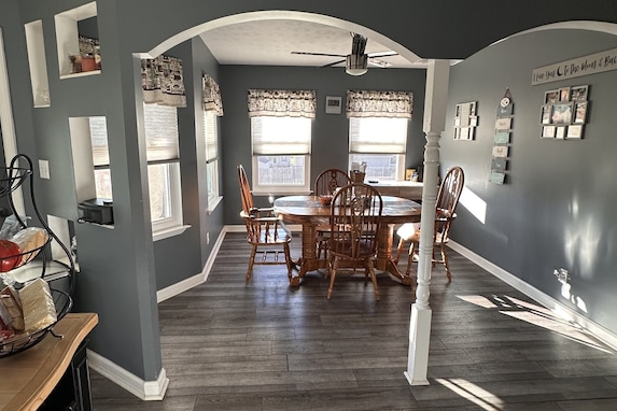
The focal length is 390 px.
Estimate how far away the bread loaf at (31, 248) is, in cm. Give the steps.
Edges: (10, 240), (47, 232)
Physical size ~ 10.1 cm
Size in pixels = sqrt((47 - 10)**2 + (240 - 232)**2) = 38 px
Depth = focal length * physical size / size in pixels = 390 * 10.1 / 38 = 103.7 cm
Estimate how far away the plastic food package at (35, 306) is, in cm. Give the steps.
Edges: (31, 281), (41, 331)
Physical size ~ 13.8 cm
Size in pixels = sqrt((41 - 31)**2 + (331 - 281)**2) = 51 px
Depth = focal length * physical size / size in pixels = 390 * 13.8 / 51 = 105.5 cm
